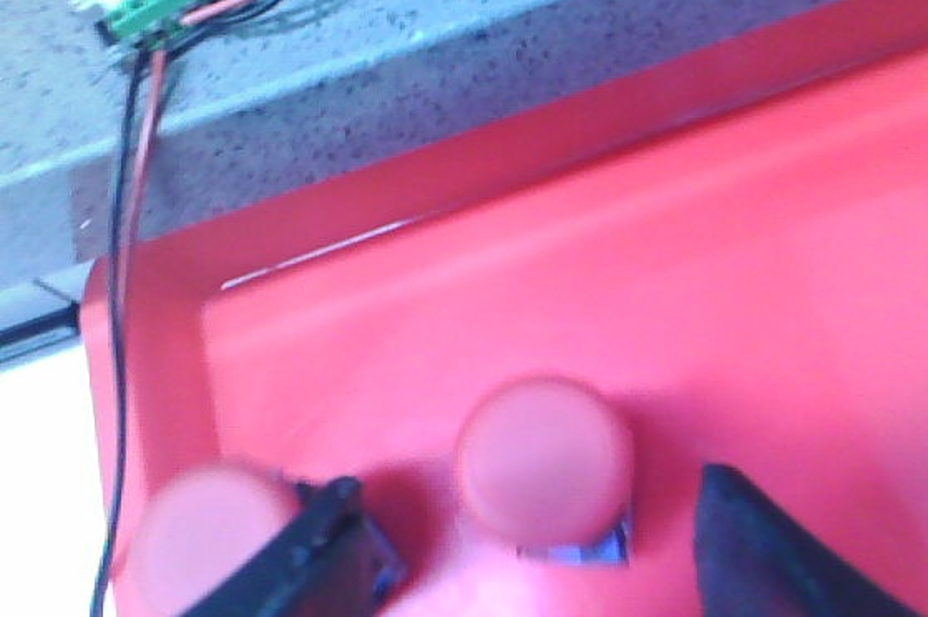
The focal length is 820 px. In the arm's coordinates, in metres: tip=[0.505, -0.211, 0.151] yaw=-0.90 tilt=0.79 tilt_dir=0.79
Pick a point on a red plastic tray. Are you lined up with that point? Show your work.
Red plastic tray: at (805, 281)
Spot straight below the gripper: (601, 607)
Gap right in the image ≈ 0.067 m
Gap up in the image ≈ 0.092 m
Image right, in the arm's axes = (cos(yaw), sin(yaw)) = (cos(-0.90), sin(-0.90)) = (0.622, -0.783)
Image up, in the arm's axes = (-sin(yaw), cos(yaw)) = (0.783, 0.622)
Move = gap right × image right + gap up × image up = 0.067 × (0.622, -0.783) + 0.092 × (0.783, 0.622) = (0.114, 0.005) m
Goal = tip + move = (0.505, -0.211) + (0.114, 0.005) = (0.619, -0.206) m
Length of the move = √(0.114² + 0.005²) = 0.114 m
Lined up (within 0.02 m)? 0.114 ≥ 0.02, so no
